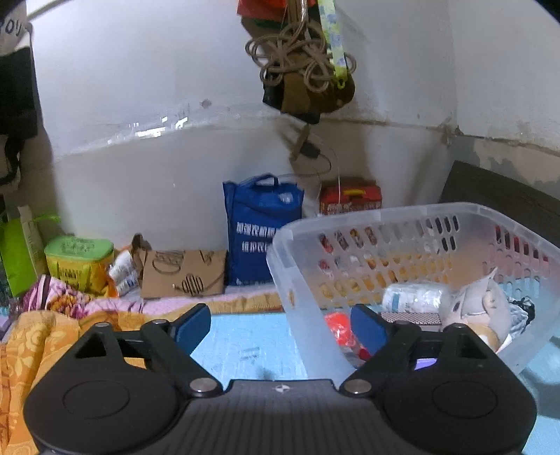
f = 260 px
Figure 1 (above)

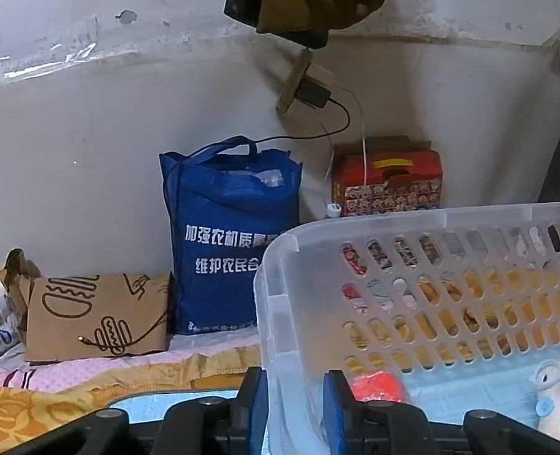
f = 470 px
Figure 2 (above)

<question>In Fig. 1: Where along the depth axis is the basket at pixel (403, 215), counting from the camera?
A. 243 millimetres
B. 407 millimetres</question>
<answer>A</answer>
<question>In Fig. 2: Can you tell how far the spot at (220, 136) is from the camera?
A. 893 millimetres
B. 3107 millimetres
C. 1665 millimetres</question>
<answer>A</answer>
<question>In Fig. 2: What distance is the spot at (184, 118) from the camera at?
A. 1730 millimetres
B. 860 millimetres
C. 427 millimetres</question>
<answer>B</answer>
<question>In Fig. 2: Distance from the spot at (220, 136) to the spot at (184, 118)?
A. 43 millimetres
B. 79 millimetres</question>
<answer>B</answer>
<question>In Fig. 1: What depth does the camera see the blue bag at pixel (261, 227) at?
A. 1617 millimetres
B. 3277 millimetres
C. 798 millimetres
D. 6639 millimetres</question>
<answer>C</answer>
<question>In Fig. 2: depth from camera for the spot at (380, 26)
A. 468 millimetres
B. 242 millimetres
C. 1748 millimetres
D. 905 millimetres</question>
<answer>D</answer>
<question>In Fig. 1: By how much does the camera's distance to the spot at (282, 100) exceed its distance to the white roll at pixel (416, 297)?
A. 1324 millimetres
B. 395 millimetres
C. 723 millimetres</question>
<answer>B</answer>
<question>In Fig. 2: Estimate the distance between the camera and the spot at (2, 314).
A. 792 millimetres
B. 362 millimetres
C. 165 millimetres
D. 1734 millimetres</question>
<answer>A</answer>
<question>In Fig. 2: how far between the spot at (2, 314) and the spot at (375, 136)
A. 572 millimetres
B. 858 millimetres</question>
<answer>B</answer>
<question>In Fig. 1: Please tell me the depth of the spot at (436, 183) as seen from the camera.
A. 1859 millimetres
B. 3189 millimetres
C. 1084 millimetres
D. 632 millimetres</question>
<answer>C</answer>
